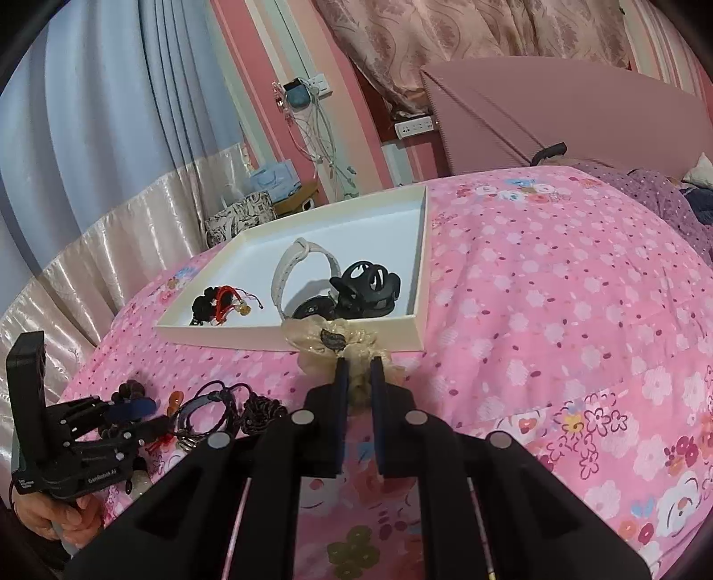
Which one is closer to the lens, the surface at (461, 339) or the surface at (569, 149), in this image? In this photo, of the surface at (461, 339) and the surface at (569, 149), the one closer to the camera is the surface at (461, 339).
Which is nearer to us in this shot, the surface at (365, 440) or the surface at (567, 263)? Of the surface at (365, 440) and the surface at (567, 263), the shallower in depth is the surface at (365, 440).
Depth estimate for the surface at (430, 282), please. In this image, the depth of the surface at (430, 282) is roughly 0.222 metres.
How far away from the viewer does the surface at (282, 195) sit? The photo places the surface at (282, 195) at a depth of 0.927 metres.
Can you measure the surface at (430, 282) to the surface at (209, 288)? Between the surface at (430, 282) and the surface at (209, 288), the distance is 0.285 metres.
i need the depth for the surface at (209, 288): From the viewpoint of this photo, the surface at (209, 288) is 0.336 metres away.
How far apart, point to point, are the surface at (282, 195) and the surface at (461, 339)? The distance from the surface at (282, 195) to the surface at (461, 339) is 0.916 metres.
